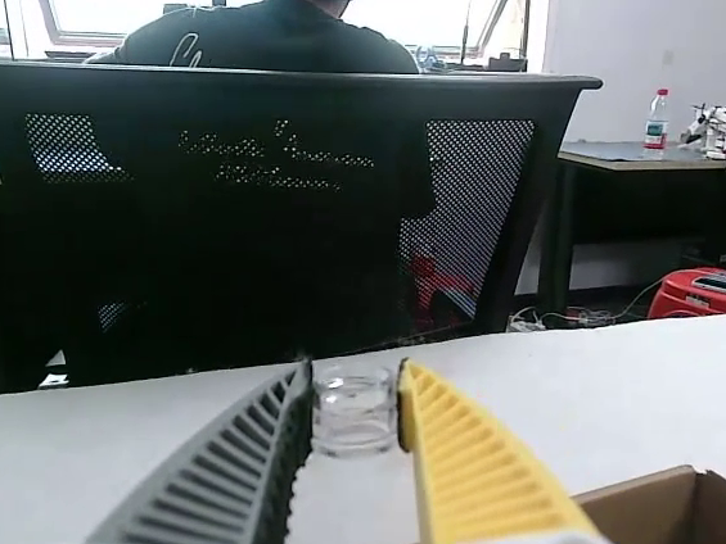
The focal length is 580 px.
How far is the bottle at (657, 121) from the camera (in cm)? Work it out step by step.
True size ≈ 17.7 cm
Edges: (654, 149), (661, 88)
Size in the image = √((661 - 654)² + (149 - 88)²) = 61 px
Depth = focal length × true size / size in the image = 580 × 17.7 / 61 = 168.3 cm
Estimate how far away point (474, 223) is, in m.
0.52
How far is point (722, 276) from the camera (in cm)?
148.3
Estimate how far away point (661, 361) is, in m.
0.38
